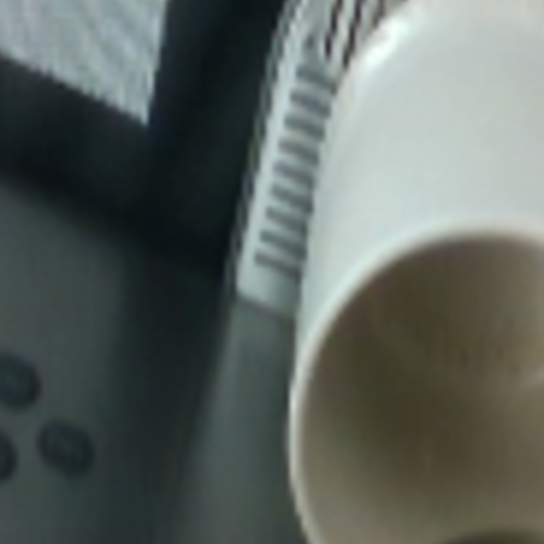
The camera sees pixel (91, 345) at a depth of 415 millimeters.
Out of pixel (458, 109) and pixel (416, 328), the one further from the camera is pixel (416, 328).
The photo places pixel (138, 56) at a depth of 444 millimeters.
